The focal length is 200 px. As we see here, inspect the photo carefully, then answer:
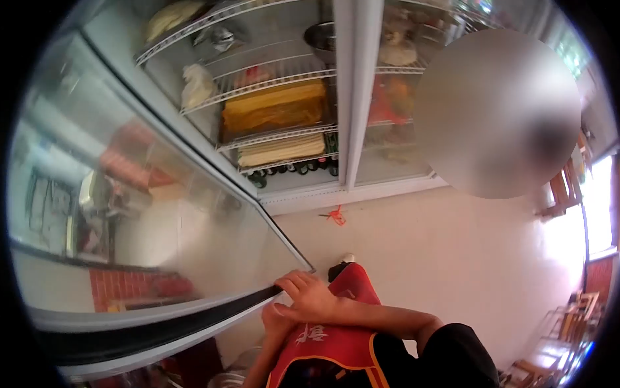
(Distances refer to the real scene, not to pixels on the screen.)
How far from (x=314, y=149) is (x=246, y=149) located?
31.9 cm

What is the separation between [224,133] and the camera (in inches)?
31.04

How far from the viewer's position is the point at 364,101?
0.530 m

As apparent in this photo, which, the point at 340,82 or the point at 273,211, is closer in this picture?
the point at 340,82

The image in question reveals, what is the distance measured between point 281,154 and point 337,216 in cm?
74.2

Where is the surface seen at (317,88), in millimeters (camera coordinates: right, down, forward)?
(31, -445, 779)

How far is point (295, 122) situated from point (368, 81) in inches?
14.56

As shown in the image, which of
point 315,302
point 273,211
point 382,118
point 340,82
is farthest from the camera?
point 273,211

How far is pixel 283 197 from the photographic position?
1.289m

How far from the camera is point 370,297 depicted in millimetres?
553

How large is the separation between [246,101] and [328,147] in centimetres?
47.2

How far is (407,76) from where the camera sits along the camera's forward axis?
0.676 metres

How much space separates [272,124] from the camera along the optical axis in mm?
771

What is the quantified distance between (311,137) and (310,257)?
1017 millimetres

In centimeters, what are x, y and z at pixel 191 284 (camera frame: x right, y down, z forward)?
(-105.9, 78.5, 143.9)

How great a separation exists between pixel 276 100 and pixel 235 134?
0.223 m

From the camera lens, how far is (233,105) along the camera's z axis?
0.800 meters

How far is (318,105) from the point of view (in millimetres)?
764

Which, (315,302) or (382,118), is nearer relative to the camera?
(315,302)

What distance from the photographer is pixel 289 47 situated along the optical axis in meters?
0.820

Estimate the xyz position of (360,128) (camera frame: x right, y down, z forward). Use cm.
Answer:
(16.9, -22.1, 64.6)

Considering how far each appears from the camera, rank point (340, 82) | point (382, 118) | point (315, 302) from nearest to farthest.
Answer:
point (315, 302) < point (340, 82) < point (382, 118)
